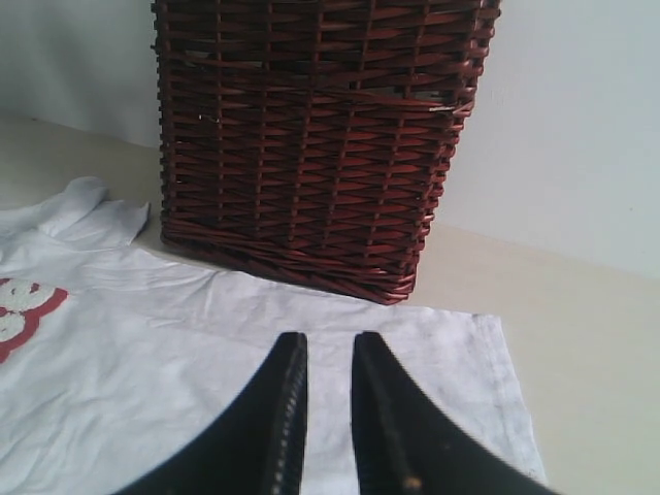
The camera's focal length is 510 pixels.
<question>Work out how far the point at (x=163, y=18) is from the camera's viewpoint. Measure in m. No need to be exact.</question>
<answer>I'd say 0.43 m.</answer>
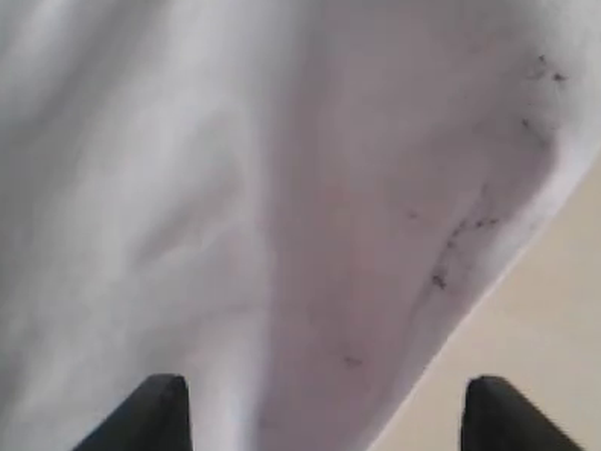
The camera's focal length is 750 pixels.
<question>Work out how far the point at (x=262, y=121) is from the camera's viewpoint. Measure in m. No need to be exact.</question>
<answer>I'd say 0.22 m.</answer>
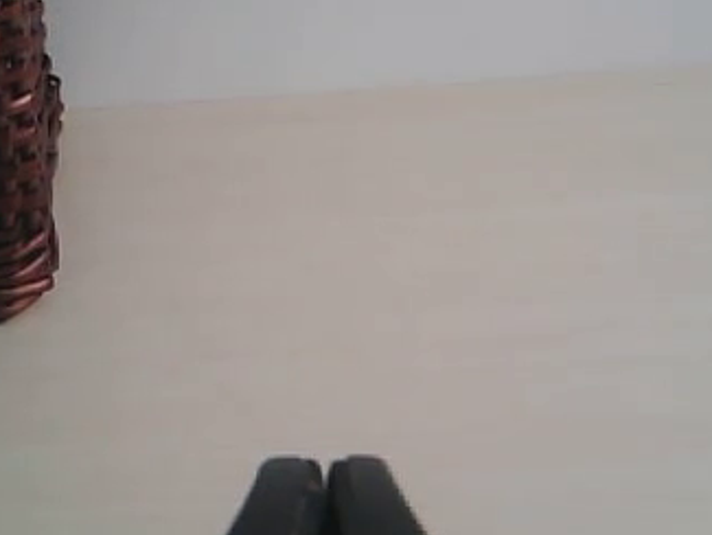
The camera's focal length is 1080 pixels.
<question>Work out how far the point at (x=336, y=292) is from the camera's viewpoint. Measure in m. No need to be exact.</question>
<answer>I'd say 0.49 m.</answer>
